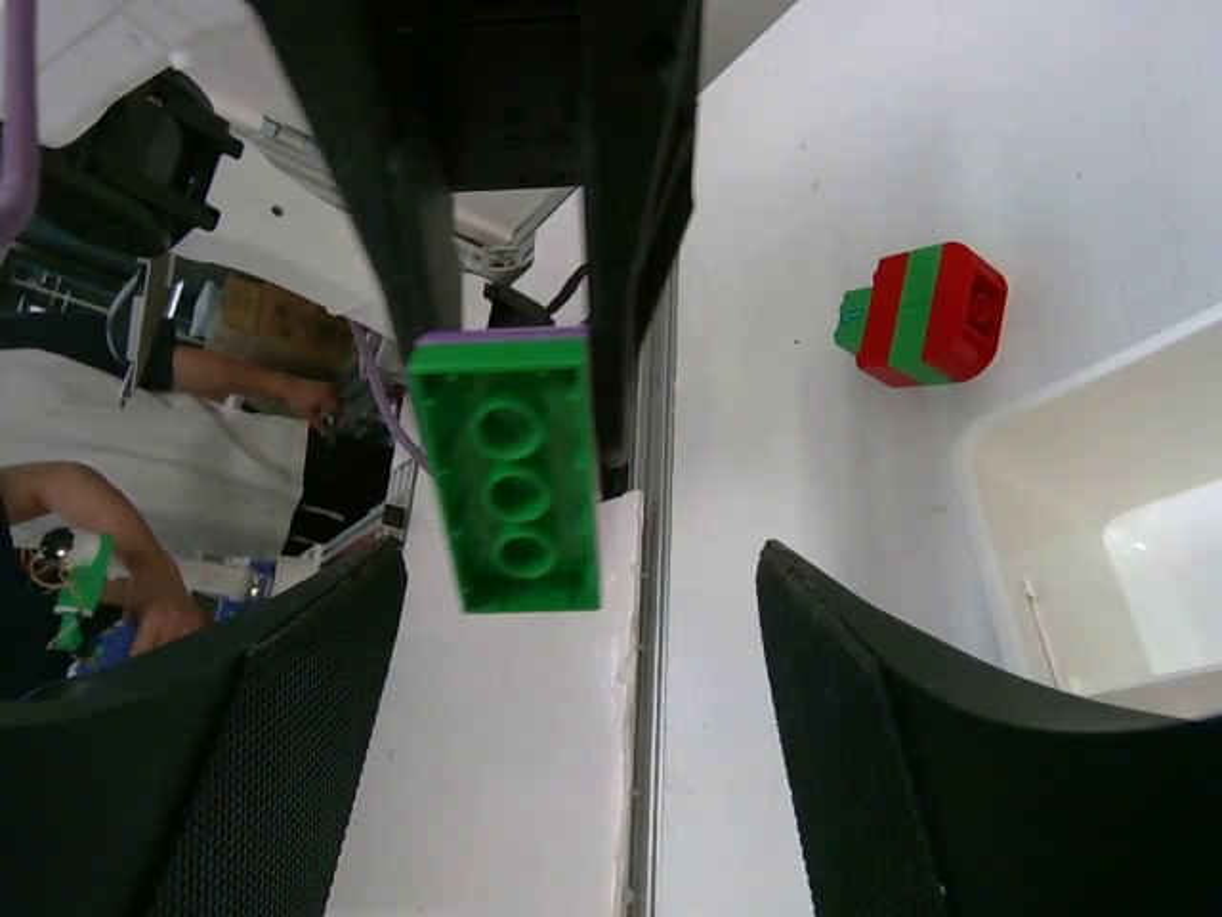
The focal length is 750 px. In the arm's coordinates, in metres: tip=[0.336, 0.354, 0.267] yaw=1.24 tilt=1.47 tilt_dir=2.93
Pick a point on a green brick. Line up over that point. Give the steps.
Green brick: pixel (503, 405)
Going straight down, the gripper lands at: (1103, 719)
Error right in the picture ~ 0.010 m (as if seen from straight overhead; perspective puts the point's pixel left of the landing spot)
Error up in the picture ~ 0.019 m
Picture right, in the arm's axes = (cos(yaw), sin(yaw)) = (cos(1.24), sin(1.24)) = (0.325, 0.946)
Picture up, in the arm's axes = (-sin(yaw), cos(yaw)) = (-0.946, 0.325)
Move = error right * picture right + error up * picture up = 0.010 * (0.325, 0.946) + 0.019 * (-0.946, 0.325) = (-0.015, 0.016) m
New position = tip + move = (0.336, 0.354) + (-0.015, 0.016) = (0.321, 0.370) m
Distance to move = sqrt((-0.015)**2 + 0.016**2) = 0.022 m
Lined up already (within 0.02 m)? 0.022 >= 0.02, so no
